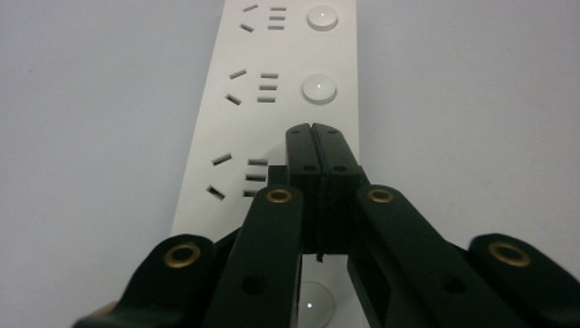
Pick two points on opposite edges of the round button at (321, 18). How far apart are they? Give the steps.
Physical size ~ 1.4 cm
Endpoints: (308, 18), (337, 18)
Size in pixels = 337 - 308 = 29 px
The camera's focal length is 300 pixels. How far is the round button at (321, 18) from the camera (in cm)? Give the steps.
Distance = focal length * physical size / size in pixels = 300 * 1.4 / 29 = 14.5 cm
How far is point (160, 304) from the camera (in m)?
0.050
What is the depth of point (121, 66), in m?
0.185
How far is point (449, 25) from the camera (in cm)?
18.3
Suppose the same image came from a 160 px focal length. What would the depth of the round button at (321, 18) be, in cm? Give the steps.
Distance = focal length * physical size / size in pixels = 160 * 1.4 / 29 = 7.7 cm
